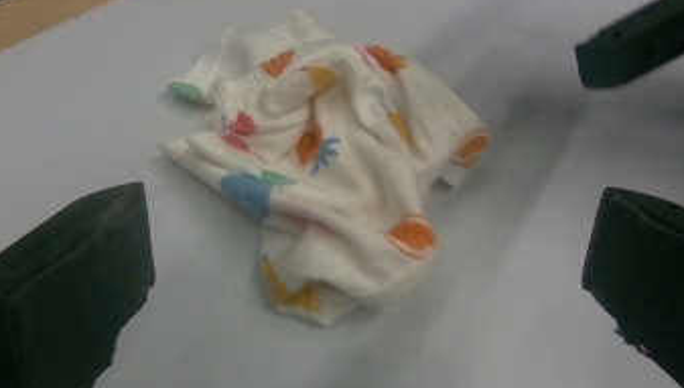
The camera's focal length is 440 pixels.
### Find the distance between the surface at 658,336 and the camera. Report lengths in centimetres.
7.4 centimetres

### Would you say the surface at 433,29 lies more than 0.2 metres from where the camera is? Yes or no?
Yes

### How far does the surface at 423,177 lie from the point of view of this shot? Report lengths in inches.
7.8 inches

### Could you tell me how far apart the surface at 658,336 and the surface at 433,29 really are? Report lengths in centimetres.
29.4 centimetres

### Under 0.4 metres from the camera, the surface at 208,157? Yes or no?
Yes

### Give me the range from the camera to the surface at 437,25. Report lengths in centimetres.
33.1 centimetres

